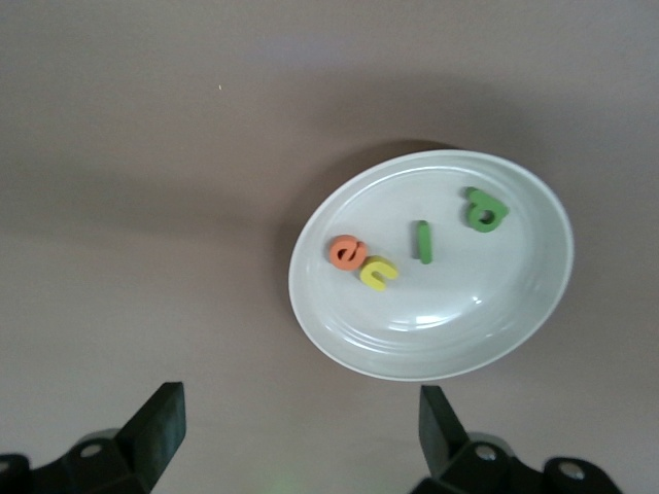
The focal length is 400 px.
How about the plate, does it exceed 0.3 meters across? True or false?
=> false
